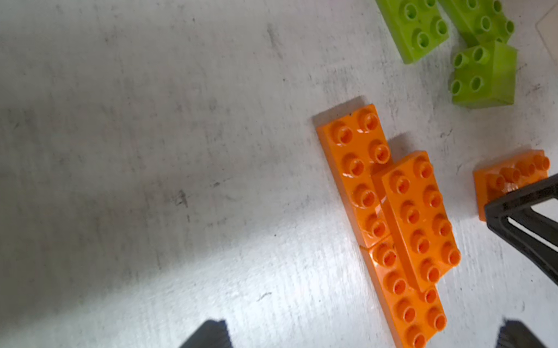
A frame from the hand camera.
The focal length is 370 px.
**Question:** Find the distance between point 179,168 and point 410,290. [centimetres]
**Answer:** roughly 12.9 centimetres

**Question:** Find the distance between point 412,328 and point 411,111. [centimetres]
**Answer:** roughly 11.1 centimetres

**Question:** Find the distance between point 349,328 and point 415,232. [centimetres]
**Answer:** roughly 5.8 centimetres

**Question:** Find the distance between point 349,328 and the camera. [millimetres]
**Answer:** roughly 193 millimetres

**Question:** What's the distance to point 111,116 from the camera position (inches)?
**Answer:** roughly 6.2 inches

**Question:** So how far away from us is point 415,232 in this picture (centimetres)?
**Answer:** roughly 18.0 centimetres

